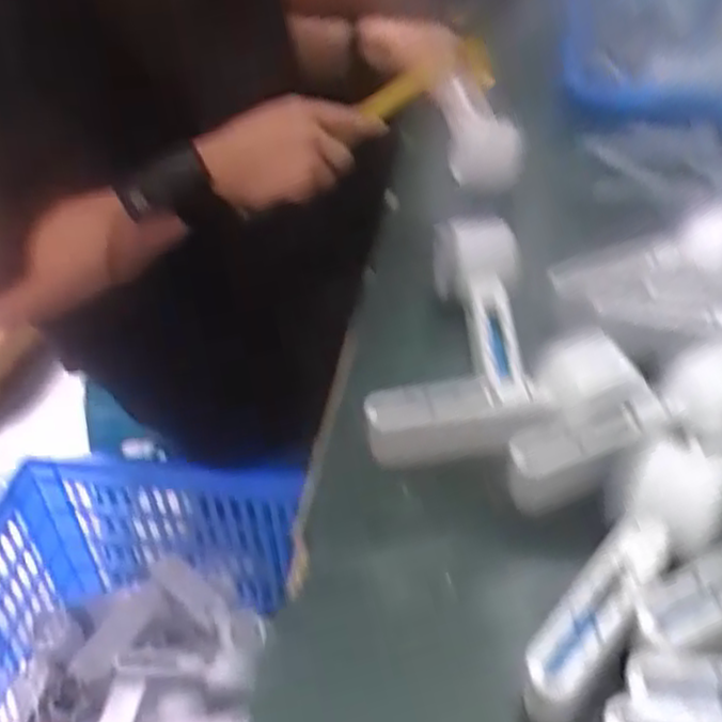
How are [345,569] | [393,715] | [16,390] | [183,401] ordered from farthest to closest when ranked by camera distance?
[16,390] > [183,401] > [345,569] > [393,715]

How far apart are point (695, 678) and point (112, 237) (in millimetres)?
493

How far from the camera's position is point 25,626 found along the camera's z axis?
0.935 m

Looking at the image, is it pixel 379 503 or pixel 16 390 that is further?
pixel 16 390

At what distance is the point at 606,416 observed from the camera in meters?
0.469

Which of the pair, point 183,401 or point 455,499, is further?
point 183,401

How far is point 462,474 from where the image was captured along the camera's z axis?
48.5cm

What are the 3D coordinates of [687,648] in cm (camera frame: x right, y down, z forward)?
(14.5, 12.8, 37.1)

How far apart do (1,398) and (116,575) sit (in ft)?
1.548

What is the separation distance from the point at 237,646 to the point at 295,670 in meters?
0.577

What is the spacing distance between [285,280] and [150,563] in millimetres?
485

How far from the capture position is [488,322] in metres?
0.535

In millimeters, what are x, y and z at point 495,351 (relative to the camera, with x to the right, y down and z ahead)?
(85, -6, 522)

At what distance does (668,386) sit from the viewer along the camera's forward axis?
481mm

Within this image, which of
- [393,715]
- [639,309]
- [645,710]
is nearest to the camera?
[645,710]

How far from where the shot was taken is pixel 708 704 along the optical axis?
35.4 cm

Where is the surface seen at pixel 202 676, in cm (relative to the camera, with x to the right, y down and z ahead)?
(-18.2, 36.2, 94.5)

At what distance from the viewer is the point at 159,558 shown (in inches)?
40.25

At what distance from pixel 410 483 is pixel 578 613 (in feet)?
0.438

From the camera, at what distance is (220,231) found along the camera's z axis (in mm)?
660

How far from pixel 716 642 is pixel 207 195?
0.444m

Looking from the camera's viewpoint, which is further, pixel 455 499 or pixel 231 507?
pixel 231 507

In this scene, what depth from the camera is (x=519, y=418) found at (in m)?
0.480
